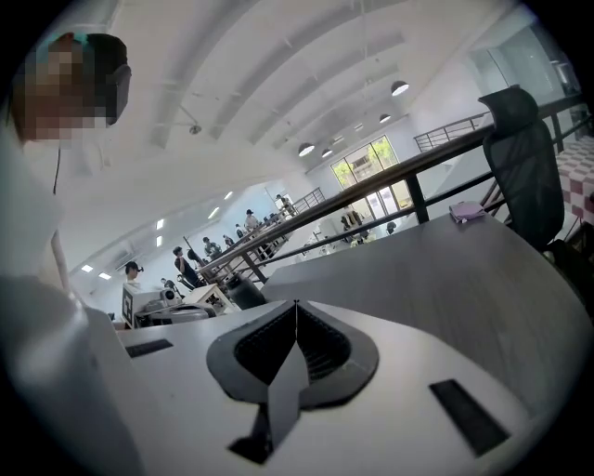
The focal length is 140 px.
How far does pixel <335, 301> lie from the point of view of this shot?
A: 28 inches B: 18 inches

B

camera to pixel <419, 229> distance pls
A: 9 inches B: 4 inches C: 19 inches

C

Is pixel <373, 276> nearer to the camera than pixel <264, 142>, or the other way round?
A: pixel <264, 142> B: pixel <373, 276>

B

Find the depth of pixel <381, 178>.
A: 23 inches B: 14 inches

A

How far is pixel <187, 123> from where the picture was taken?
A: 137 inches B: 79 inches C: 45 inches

B

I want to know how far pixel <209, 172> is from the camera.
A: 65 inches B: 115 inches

B

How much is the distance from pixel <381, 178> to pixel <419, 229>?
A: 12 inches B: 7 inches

A

